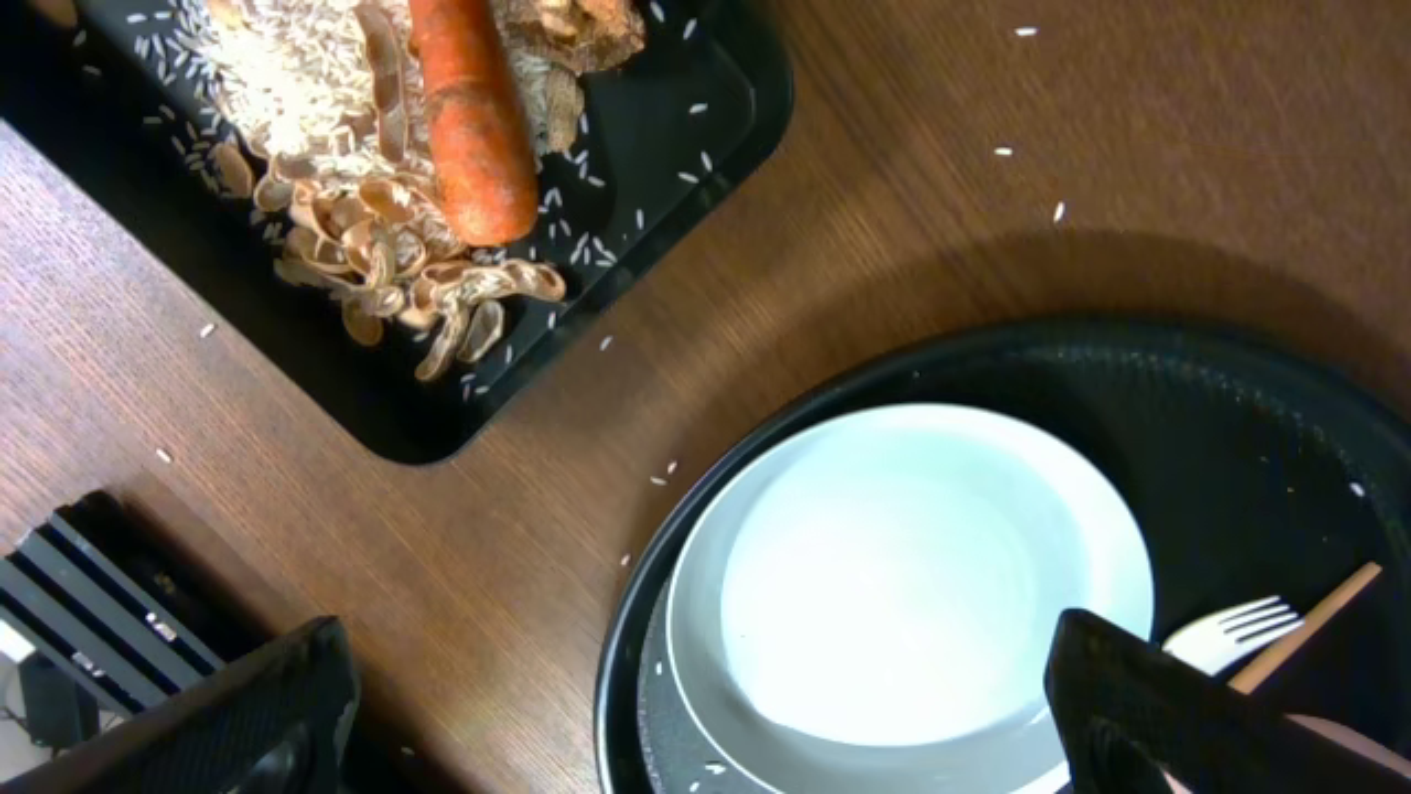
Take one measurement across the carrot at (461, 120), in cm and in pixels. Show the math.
Physical span: about 2.8 cm
Opposite edges: (429, 126), (520, 111)
Span in pixels = sqrt((520 - 429)^2 + (126 - 111)^2) = 92 px
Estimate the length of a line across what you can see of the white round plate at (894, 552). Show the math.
Physical span: about 19.4 cm
Opposite edges: (669, 598), (1151, 598)
Span in pixels = 1151 - 669 = 482 px
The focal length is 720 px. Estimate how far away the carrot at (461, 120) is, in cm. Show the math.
Depth = focal length * physical span / span in pixels = 720 * 2.8 / 92 = 21.9 cm
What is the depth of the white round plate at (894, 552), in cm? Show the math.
Depth = focal length * physical span / span in pixels = 720 * 19.4 / 482 = 29.0 cm
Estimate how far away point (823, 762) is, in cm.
31.7
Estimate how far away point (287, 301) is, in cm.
26.8
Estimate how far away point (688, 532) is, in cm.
28.1
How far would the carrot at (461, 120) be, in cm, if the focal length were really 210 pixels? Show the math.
Depth = focal length * physical span / span in pixels = 210 * 2.8 / 92 = 6.4 cm
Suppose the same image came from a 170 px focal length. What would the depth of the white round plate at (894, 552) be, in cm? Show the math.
Depth = focal length * physical span / span in pixels = 170 * 19.4 / 482 = 6.8 cm
